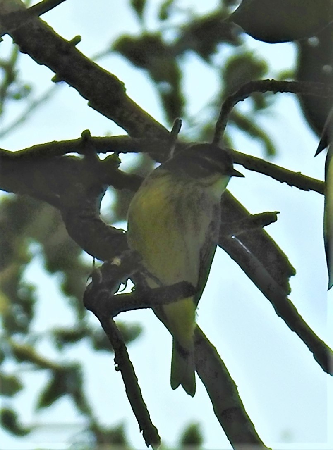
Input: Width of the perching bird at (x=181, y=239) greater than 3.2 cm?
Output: Yes.
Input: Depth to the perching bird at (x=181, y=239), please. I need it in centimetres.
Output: 46.5 cm.
